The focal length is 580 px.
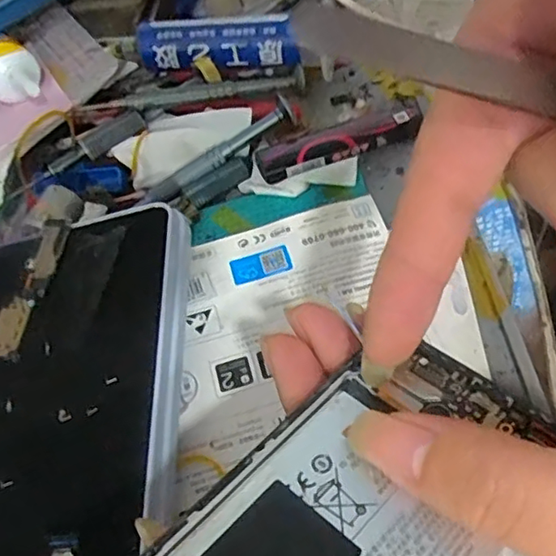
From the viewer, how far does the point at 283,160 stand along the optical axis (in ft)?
0.92

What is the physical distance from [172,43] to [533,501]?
30.1 centimetres

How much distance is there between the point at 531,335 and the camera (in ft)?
0.73

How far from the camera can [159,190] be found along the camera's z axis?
0.30m

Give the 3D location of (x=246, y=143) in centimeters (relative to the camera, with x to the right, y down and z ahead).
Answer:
(-1.4, -6.4, 30.0)

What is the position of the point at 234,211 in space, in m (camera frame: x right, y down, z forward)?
(-0.020, -0.030, 0.289)

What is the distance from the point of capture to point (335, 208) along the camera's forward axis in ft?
0.86

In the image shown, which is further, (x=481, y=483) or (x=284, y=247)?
(x=284, y=247)

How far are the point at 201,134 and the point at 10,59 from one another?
0.343ft

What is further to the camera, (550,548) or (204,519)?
(204,519)

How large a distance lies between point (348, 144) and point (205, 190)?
2.83 inches

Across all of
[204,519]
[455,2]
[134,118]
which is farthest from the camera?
[455,2]

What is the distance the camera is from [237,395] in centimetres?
21.5

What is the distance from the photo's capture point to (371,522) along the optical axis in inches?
5.02

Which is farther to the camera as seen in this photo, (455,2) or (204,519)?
(455,2)

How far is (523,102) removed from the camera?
0.15 m

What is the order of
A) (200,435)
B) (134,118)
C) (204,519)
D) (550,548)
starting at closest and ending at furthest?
(550,548), (204,519), (200,435), (134,118)

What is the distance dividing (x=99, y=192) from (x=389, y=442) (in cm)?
22.3

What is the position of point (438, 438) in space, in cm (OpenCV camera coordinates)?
(3.6, 3.6, 12.5)

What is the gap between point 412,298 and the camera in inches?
5.87

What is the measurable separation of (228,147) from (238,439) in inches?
5.96

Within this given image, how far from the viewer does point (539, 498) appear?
0.11 m

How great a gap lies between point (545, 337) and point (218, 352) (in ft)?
0.42
